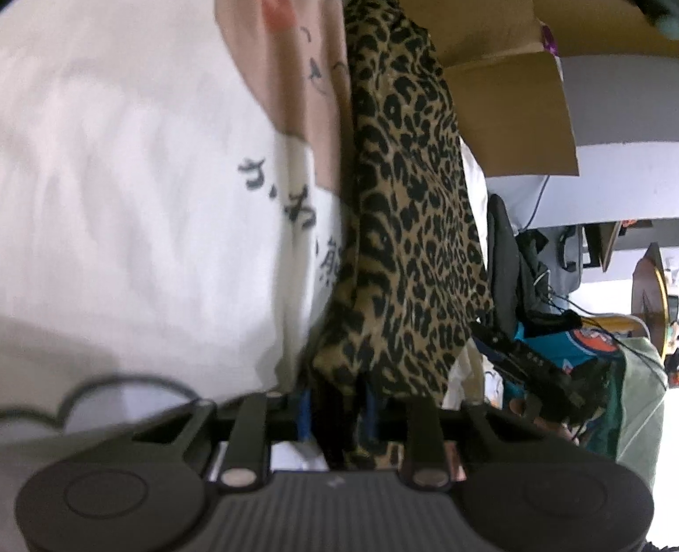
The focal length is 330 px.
The camera sees the point at <434, 127> at a depth of 0.30 meters.
The image puts the point at <341, 17> at a depth of 0.19 meters.
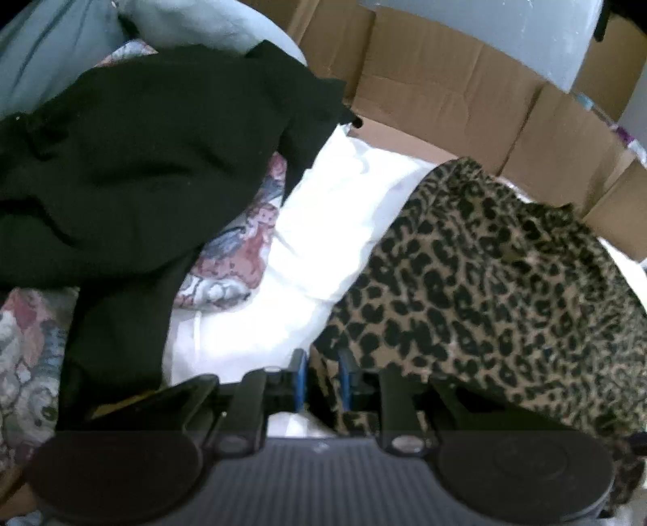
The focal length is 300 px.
The camera sees the point at <275, 64> at a depth of 0.21 meters.
The image puts the point at <288, 91> at a depth of 0.21 meters.
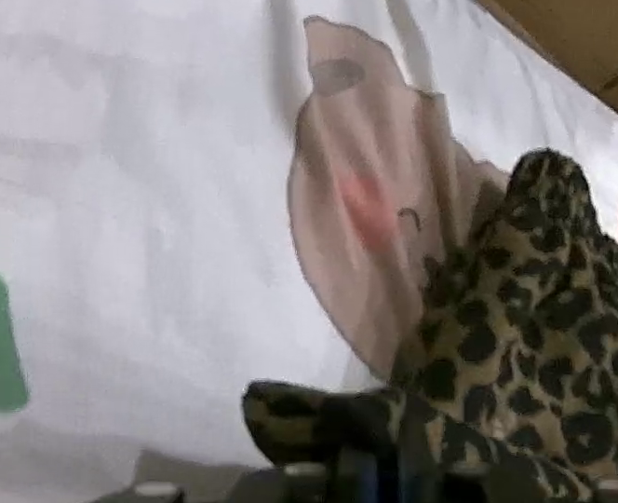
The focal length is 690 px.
The camera sees the point at <412, 234> at a depth of 0.33 meters.
The image puts the point at <298, 363> at a depth of 0.28 meters.
